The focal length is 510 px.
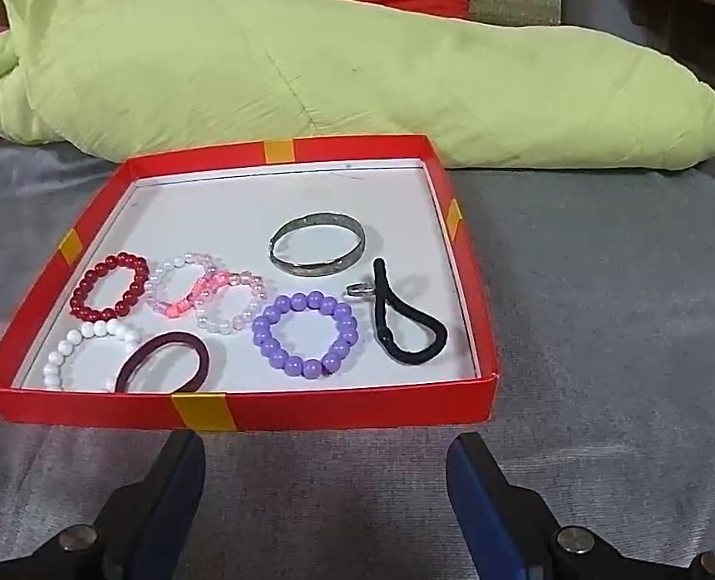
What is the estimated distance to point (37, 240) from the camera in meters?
0.382

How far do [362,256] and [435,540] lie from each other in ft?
0.610

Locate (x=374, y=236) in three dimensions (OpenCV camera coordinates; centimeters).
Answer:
(1.2, -3.6, 34.0)

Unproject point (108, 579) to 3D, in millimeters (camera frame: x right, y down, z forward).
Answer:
(-38, 45, 63)

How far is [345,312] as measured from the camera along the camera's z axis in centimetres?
27.1

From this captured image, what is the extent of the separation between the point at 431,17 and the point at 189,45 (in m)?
0.230

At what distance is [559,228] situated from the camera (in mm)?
356

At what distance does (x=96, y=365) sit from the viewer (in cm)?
26.0

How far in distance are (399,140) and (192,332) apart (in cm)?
23.8

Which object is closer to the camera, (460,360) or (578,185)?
(460,360)

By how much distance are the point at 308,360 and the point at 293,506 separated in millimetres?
74

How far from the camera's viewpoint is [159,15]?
1.334ft

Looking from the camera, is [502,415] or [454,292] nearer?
[502,415]

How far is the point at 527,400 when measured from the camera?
0.234 meters

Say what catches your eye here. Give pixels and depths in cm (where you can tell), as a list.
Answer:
- silver metal bangle (318,242)
- lime-green rolled quilt (313,84): 41.0 cm
- shallow red cardboard tray (244,410): 21.5 cm
- grey velvet cover (644,385): 23.8 cm

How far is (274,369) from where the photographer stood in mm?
253

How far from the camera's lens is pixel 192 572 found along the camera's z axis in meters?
0.173

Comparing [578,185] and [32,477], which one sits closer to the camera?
[32,477]
